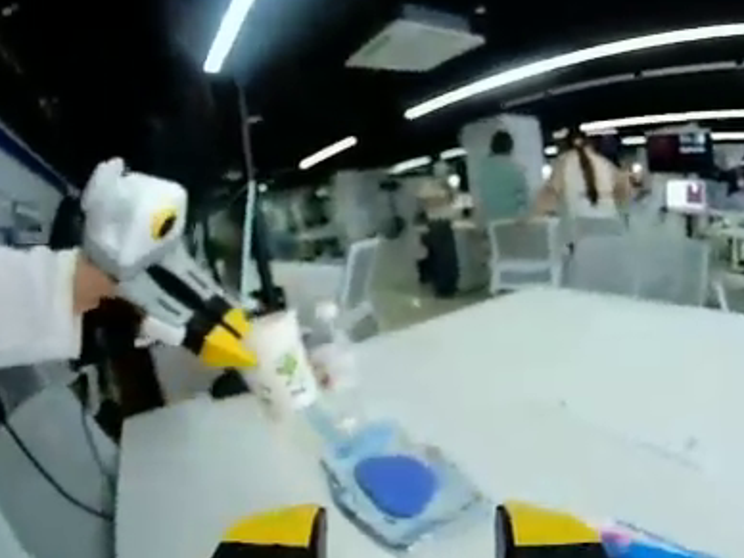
The longest visible dimension of the white paper cup is 8.9 cm.
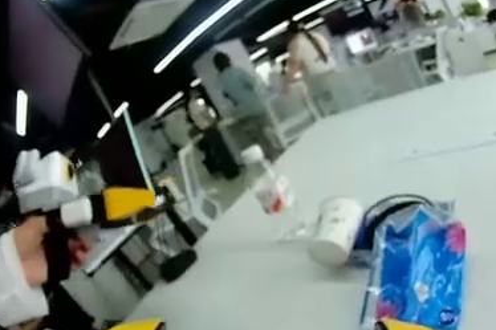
The longest visible dimension of the cup located at x=342, y=215 is 9.6 cm.
